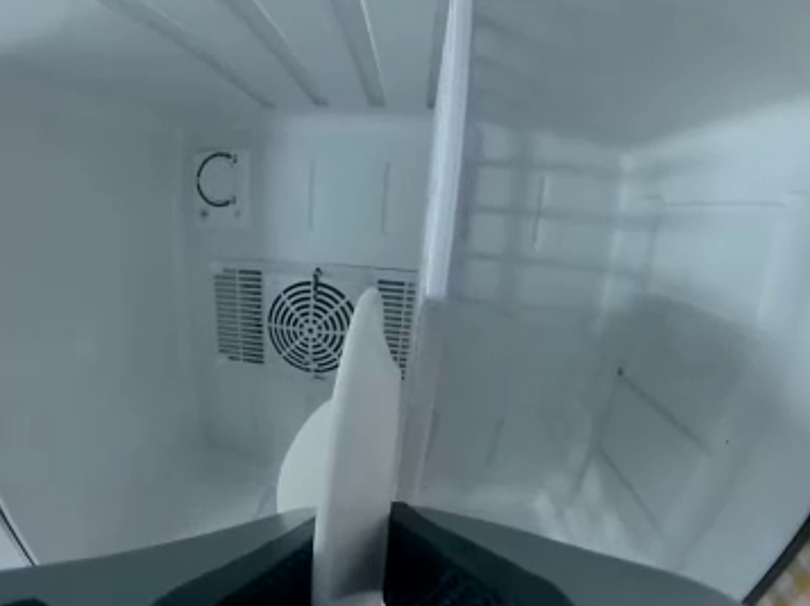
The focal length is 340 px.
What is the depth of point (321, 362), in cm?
30.0
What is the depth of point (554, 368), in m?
0.27
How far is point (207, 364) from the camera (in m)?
0.32
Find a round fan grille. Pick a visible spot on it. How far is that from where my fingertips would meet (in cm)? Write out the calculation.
Where the fingertips would meet: at (343, 502), depth: about 10.7 cm
Round fan grille: at (307, 314), depth: about 28.8 cm
Ahead = object depth - fingertip depth = 28.8 - 10.7 = 18.1 cm
Right of the fingertips: about -4.2 cm
Down from the fingertips: about -7.5 cm
Distance = sqrt(ahead^2 + right^2 + down^2) = sqrt(18.1^2 + (-4.2)^2 + (-7.5)^2) = 20.0 cm
